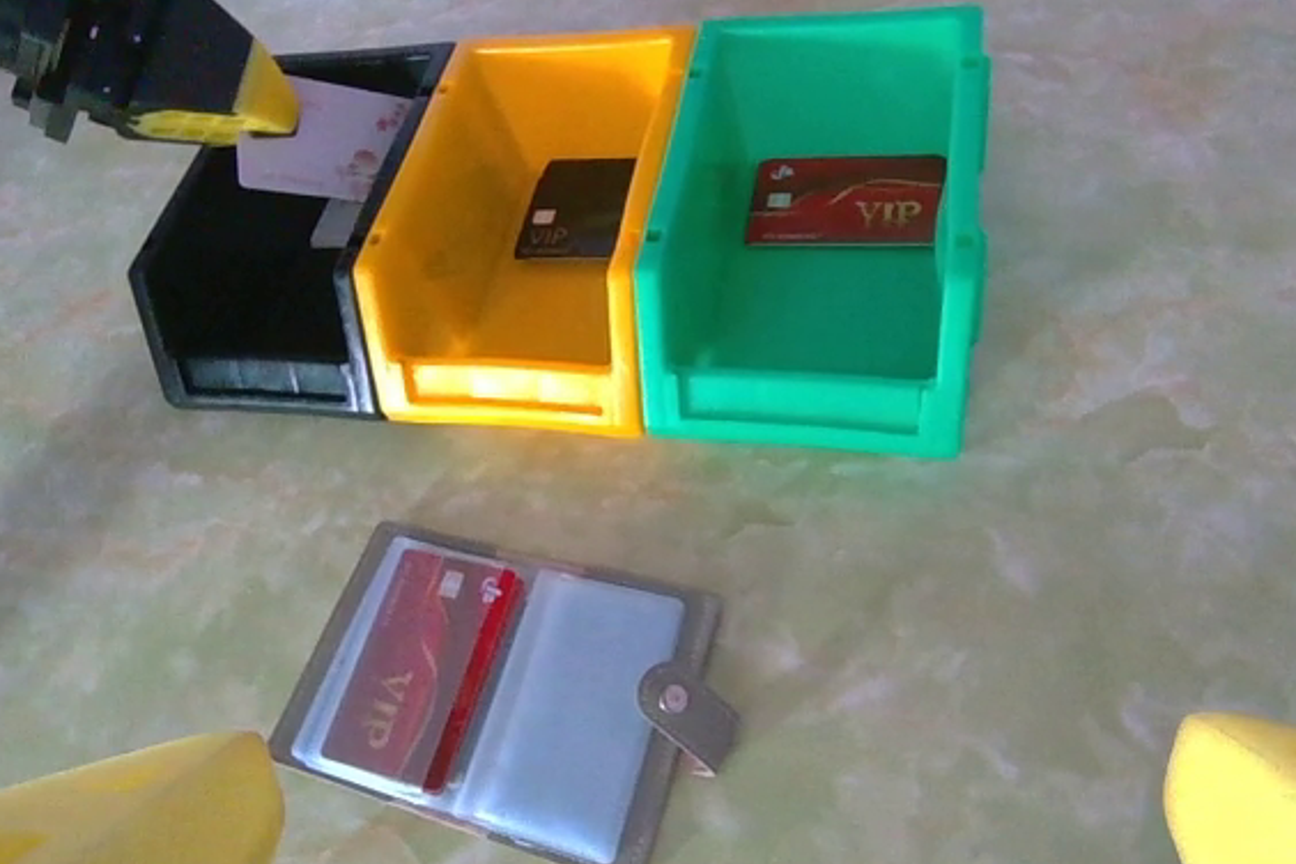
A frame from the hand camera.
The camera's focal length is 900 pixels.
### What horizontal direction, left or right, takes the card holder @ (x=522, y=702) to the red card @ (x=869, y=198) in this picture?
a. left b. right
b. right

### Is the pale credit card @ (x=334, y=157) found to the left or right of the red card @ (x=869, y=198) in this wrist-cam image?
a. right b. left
b. left

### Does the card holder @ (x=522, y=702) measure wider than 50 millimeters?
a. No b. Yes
b. Yes

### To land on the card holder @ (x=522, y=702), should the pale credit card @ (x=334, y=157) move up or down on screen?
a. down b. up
a. down

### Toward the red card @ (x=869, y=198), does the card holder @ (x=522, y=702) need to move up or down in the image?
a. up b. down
a. up

